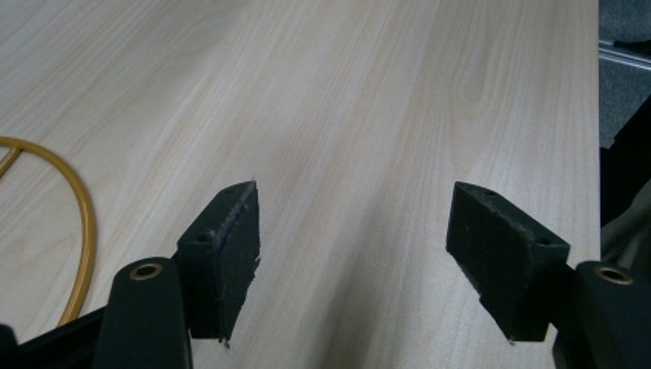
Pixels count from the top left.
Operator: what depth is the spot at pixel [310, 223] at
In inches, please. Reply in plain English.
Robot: It's about 6.4 inches away.
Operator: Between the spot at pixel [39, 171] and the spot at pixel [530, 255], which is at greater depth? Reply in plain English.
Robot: The spot at pixel [39, 171] is the more distant one.
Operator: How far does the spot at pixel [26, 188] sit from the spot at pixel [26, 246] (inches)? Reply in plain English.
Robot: My estimate is 1.3 inches.
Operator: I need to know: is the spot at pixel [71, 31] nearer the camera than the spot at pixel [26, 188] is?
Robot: No.
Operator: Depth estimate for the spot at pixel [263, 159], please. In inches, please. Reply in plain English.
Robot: Around 7.0 inches.
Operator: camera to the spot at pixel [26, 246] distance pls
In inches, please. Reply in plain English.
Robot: The camera is 6.1 inches from the spot at pixel [26, 246].
